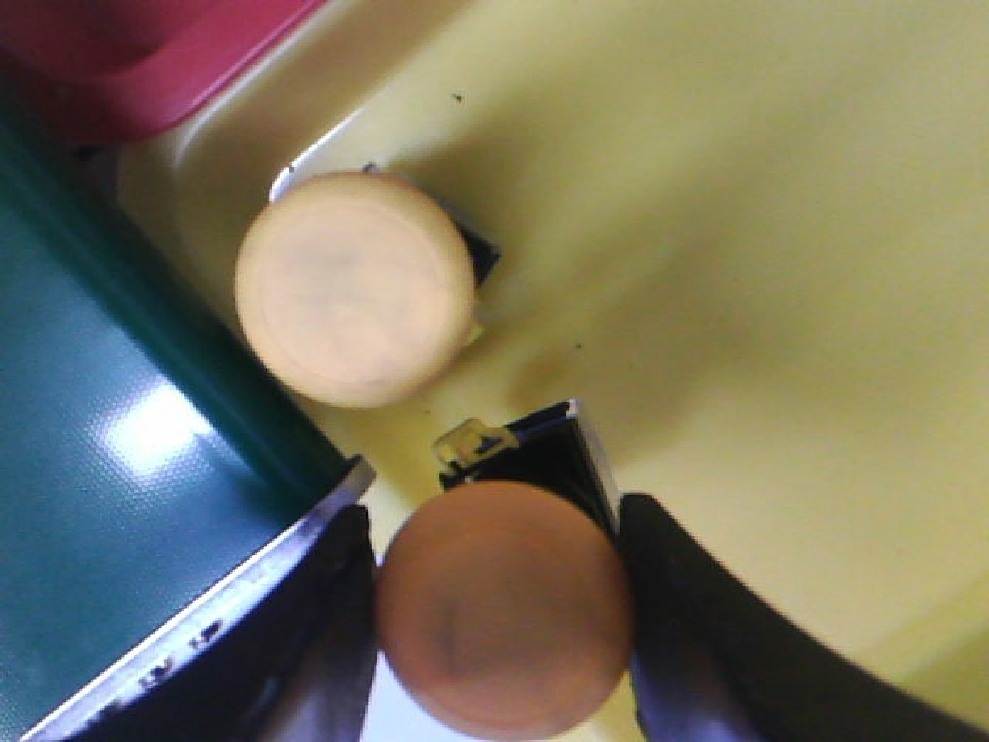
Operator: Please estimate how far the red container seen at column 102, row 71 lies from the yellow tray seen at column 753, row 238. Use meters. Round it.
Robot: 0.16 m
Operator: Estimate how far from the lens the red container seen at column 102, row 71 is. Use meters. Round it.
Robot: 0.16 m
